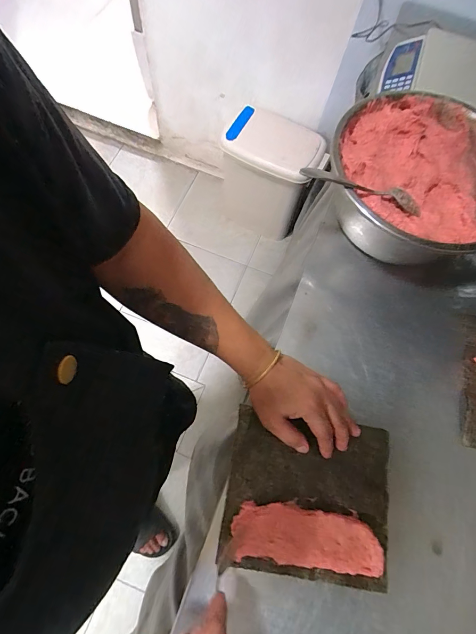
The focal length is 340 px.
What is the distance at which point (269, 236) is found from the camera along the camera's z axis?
1561 millimetres

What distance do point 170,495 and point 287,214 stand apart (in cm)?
112.8

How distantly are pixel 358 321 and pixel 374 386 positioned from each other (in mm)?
103

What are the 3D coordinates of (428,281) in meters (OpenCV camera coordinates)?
(0.314, -0.058, 0.563)

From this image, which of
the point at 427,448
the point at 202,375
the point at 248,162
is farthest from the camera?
the point at 202,375

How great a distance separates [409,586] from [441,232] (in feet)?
1.52

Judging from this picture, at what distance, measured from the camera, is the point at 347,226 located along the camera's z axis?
531 millimetres

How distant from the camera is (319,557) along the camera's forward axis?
399 millimetres

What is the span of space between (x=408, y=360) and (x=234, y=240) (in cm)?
111.9

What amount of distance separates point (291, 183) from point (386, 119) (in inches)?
26.23

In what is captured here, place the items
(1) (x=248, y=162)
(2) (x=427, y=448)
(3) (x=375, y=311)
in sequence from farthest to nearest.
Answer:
(1) (x=248, y=162)
(3) (x=375, y=311)
(2) (x=427, y=448)

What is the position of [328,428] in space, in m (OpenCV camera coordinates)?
(0.111, 0.137, 0.420)

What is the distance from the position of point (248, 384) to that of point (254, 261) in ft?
3.56

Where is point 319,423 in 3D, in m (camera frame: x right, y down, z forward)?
(0.099, 0.129, 0.415)

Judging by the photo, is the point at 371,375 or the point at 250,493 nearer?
the point at 250,493

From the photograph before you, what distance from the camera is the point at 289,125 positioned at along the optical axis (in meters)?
1.25

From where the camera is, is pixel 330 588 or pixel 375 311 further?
pixel 375 311

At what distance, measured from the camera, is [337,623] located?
1.275 feet

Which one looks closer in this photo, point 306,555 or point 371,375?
point 306,555

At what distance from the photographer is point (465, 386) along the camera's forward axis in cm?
49.6

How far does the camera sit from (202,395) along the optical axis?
1.25 m

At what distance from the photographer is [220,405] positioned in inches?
47.82

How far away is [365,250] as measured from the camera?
21.78 inches
